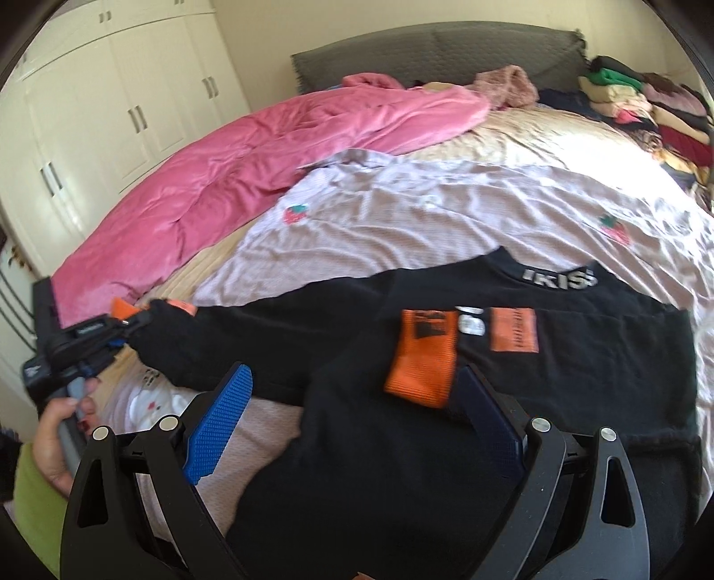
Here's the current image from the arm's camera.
When the pink quilt at pixel (214,170) and the pale lilac sheet at pixel (423,210) are compared by distance to the camera, the closer is the pale lilac sheet.
The orange ribbed cuff at pixel (421,357) appears at a camera distance of 22.0 centimeters.
From the look of it, the point at (302,463) is 17.3 centimeters from the camera.
